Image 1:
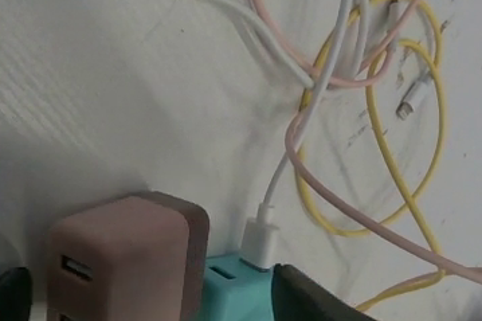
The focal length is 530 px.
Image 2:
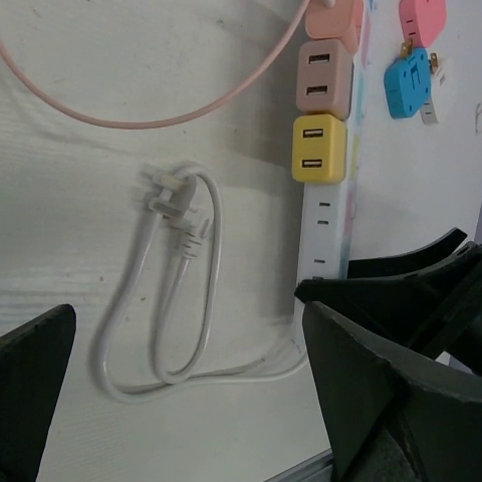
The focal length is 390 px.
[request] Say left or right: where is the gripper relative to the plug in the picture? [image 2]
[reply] left
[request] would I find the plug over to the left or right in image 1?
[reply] left
